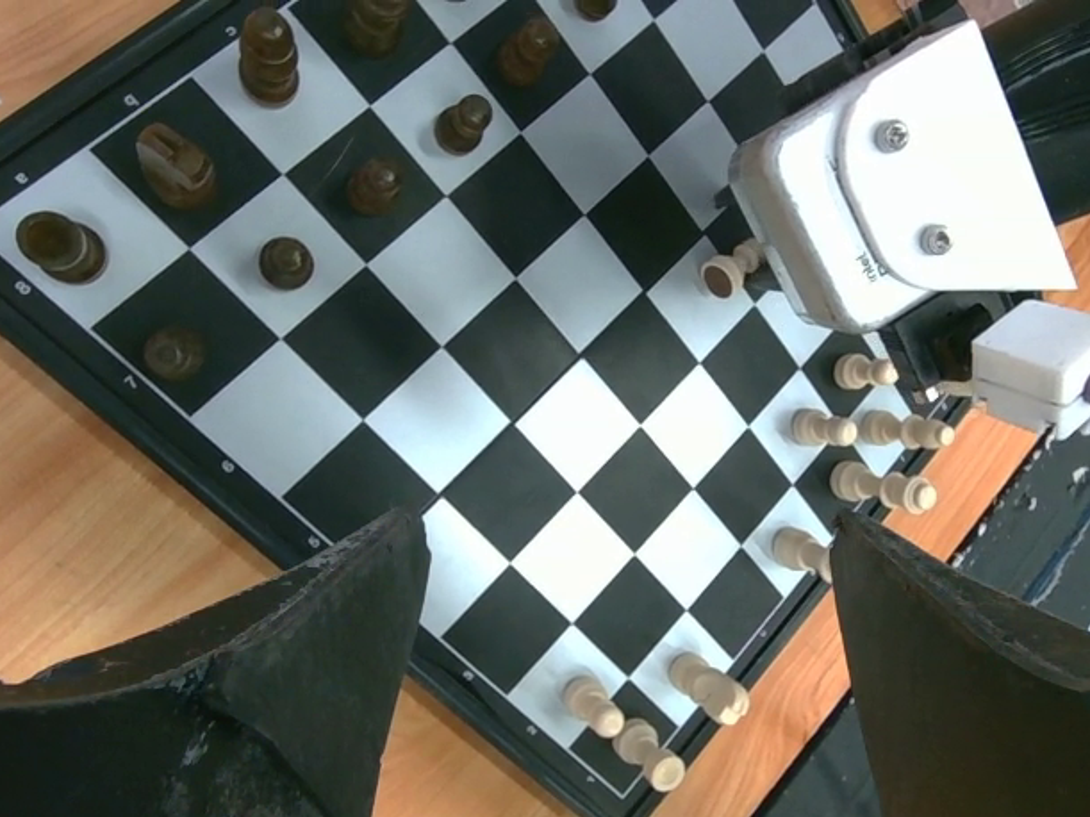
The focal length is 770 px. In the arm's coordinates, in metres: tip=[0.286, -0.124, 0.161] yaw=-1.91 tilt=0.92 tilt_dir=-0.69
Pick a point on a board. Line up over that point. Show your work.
Board: at (498, 379)
Going straight down, the gripper lands at: (471, 467)
Error right in the picture ~ 0.009 m
Error up in the picture ~ 0.031 m
Picture right, in the arm's axes = (cos(yaw), sin(yaw)) = (cos(-1.91), sin(-1.91)) = (-0.333, -0.943)
Picture up, in the arm's axes = (-sin(yaw), cos(yaw)) = (0.943, -0.333)
Move = error right * picture right + error up * picture up = 0.009 * (-0.333, -0.943) + 0.031 * (0.943, -0.333) = (0.026, -0.019) m
Goal = tip + move = (0.286, -0.124) + (0.026, -0.019) = (0.312, -0.143) m
Distance to move = sqrt(0.026**2 + (-0.019)**2) = 0.032 m
Lined up before moving (within 0.02 m)? 0.032 >= 0.02, so no
